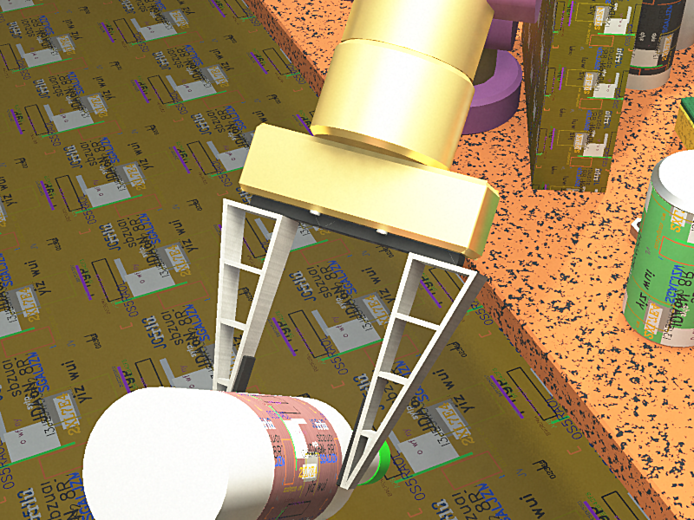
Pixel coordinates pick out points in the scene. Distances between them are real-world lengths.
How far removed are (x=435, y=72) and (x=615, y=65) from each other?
35.7 cm

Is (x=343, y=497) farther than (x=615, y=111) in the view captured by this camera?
No

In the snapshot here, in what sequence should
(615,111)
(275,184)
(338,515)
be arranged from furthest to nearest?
(338,515) > (615,111) > (275,184)

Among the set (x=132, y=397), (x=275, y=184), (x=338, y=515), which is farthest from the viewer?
(x=338, y=515)

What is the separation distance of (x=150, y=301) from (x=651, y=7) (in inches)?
50.61

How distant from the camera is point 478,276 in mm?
491

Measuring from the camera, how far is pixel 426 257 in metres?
0.496

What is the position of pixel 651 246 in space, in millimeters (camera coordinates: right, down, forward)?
(194, -9, 720)

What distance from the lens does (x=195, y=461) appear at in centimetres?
40.4

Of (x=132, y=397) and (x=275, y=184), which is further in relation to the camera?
(x=275, y=184)

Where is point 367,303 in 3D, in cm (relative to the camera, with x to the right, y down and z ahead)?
(3.7, 7.9, 203.0)

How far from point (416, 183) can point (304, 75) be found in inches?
22.86

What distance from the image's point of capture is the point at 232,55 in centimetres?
265.5

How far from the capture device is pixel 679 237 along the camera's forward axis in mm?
698

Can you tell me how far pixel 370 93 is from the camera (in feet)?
1.609

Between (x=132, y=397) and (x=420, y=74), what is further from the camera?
(x=420, y=74)

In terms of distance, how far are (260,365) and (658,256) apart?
1.263 m

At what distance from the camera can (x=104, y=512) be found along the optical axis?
414mm

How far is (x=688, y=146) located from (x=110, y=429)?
64.1 cm

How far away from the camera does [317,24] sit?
107.8cm

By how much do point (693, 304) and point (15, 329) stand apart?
1.494m

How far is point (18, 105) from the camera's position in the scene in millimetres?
2502

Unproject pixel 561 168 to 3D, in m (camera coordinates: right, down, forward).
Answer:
(0.166, -0.071, 0.873)
